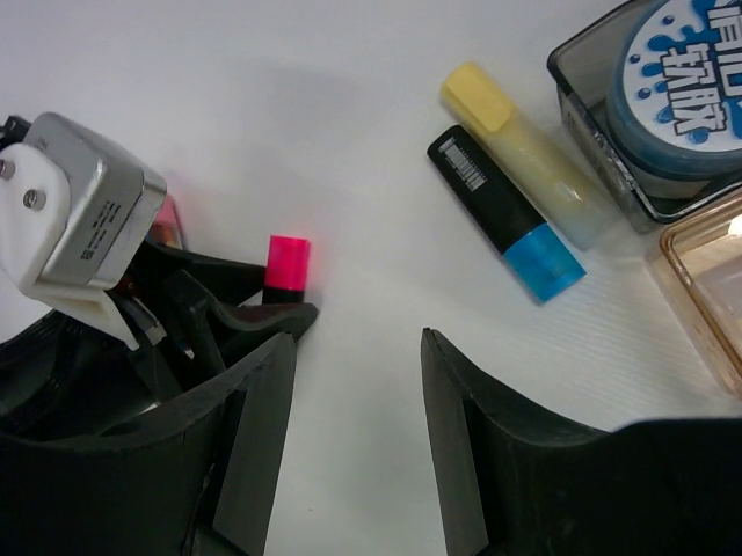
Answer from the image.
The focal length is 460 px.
how much further forward from the jaw tips to the yellow marker
Give it in mm. Just the number. Answer: 102
Does the yellow marker sit on the left-hand side of the gripper in this picture? Answer: No
